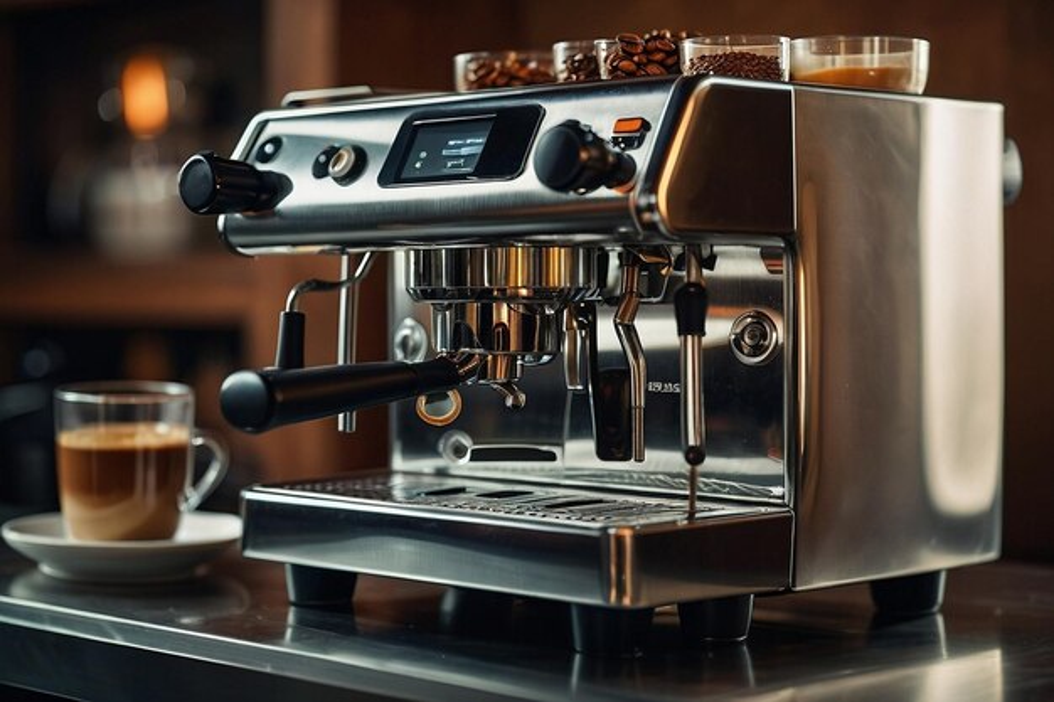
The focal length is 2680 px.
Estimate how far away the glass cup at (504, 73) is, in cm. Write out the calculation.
Edges: (453, 74), (554, 64)
Actual span ≈ 6.4 cm
Span in pixels = sqrt((554 - 453)^2 + (74 - 64)^2) = 101 px
Depth = focal length * actual span / span in pixels = 2680 * 6.4 / 101 = 169.8 cm
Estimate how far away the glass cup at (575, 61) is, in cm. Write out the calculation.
Edges: (552, 61), (598, 61)
Actual span ≈ 2.8 cm
Span in pixels = 598 - 552 = 46 px
Depth = focal length * actual span / span in pixels = 2680 * 2.8 / 46 = 163.1 cm
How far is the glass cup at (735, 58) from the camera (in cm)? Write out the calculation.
Edges: (680, 58), (789, 58)
Actual span ≈ 6.1 cm
Span in pixels = 789 - 680 = 109 px
Depth = focal length * actual span / span in pixels = 2680 * 6.1 / 109 = 150.0 cm
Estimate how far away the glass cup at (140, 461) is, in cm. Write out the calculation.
Edges: (56, 461), (228, 461)
Actual span ≈ 11.3 cm
Span in pixels = 228 - 56 = 172 px
Depth = focal length * actual span / span in pixels = 2680 * 11.3 / 172 = 176.1 cm
